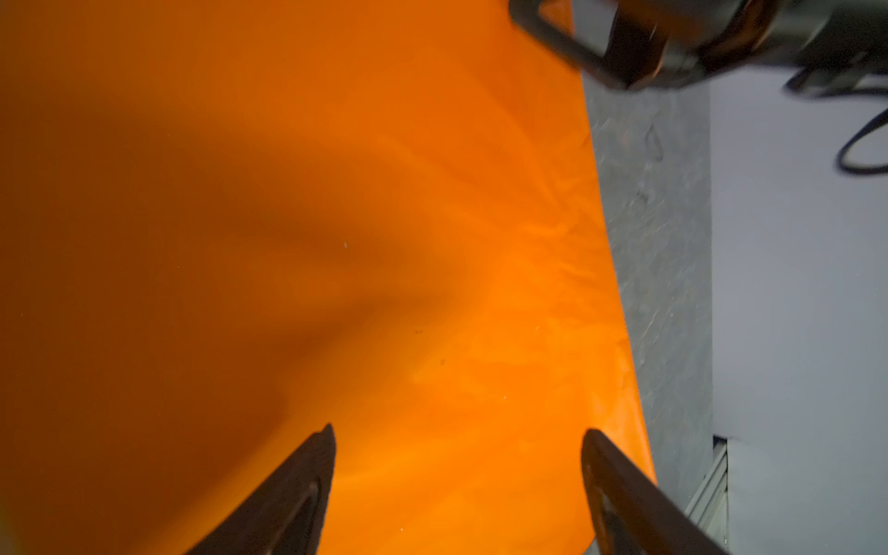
The orange paper sheet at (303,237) sideways from the fingers: how far (centimetres)? Format: JSON Positive means left.

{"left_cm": 4.9}

Estimate the vertical offset, in the gripper's frame, from the end-effector axis to the orange paper sheet. [centimetres] Format: JSON Count down as positive.

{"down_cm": -5.0}

Measured only along the gripper's pointing direction, how far away from the fingertips is the orange paper sheet (centimetres)? Format: JSON

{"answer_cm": 4.1}

